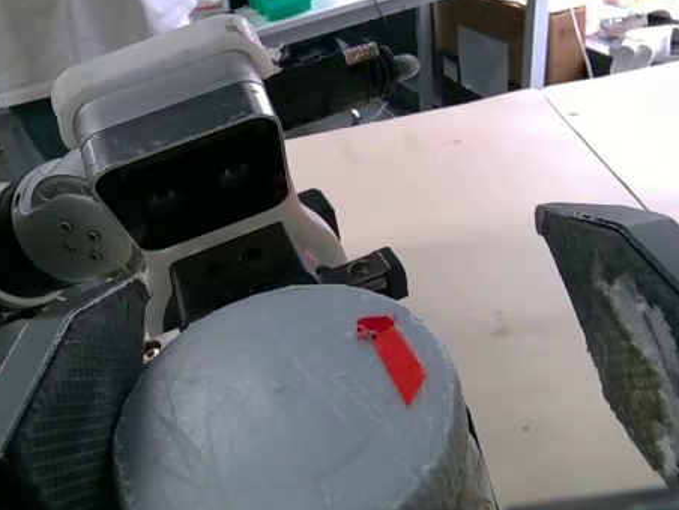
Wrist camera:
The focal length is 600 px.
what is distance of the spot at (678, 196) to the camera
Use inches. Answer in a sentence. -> The spot at (678, 196) is at a depth of 16.7in.
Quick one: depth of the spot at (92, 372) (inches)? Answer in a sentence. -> Measured from the camera, the spot at (92, 372) is 3.0in away.
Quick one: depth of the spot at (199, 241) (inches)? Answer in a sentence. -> The range from the camera to the spot at (199, 241) is 5.7in.
